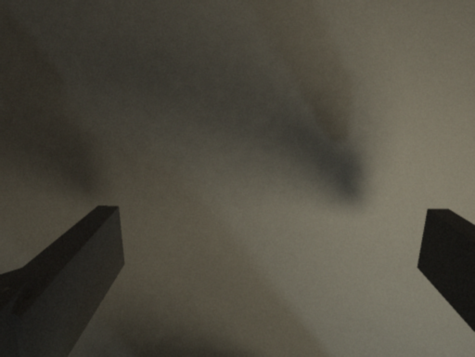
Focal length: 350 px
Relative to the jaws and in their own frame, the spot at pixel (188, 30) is 0.027 m to the left, 0.060 m up and 0.030 m forward.
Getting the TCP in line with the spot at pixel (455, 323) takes 0.080 m to the right and 0.053 m down.
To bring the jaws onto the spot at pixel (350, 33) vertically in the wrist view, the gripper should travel 0.059 m up.
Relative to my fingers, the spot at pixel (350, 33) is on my right.
